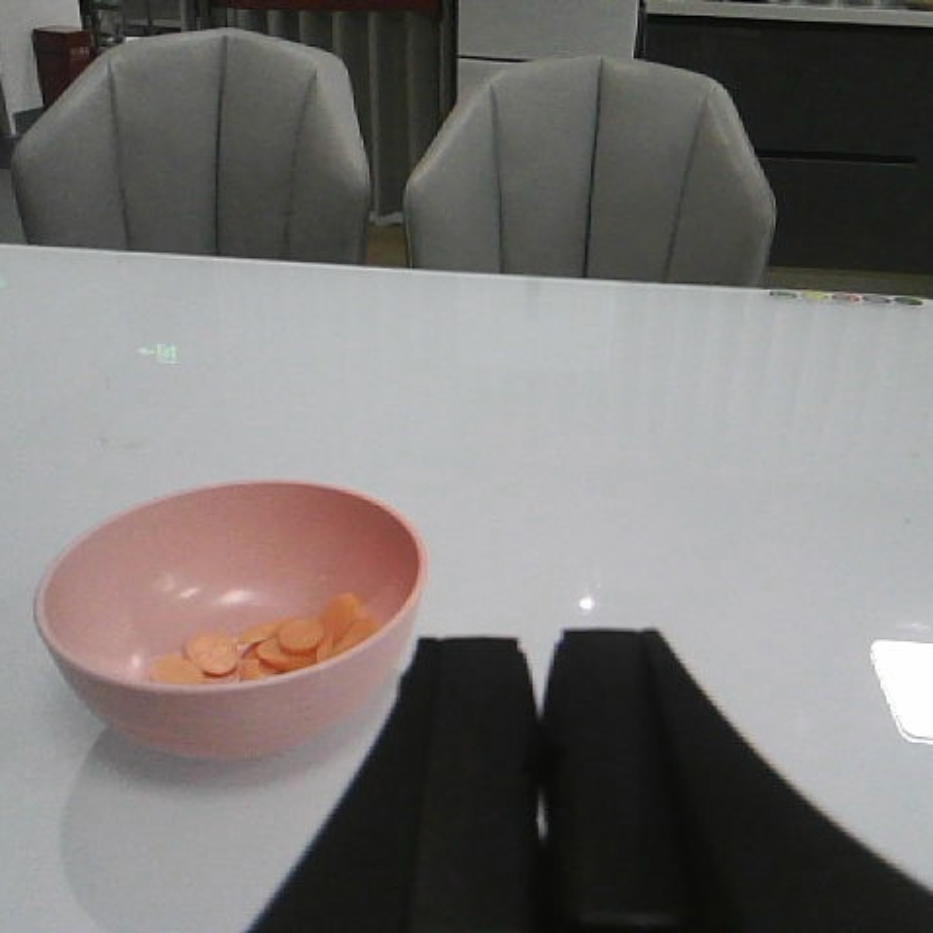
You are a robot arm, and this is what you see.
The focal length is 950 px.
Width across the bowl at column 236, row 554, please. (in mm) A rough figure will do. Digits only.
123
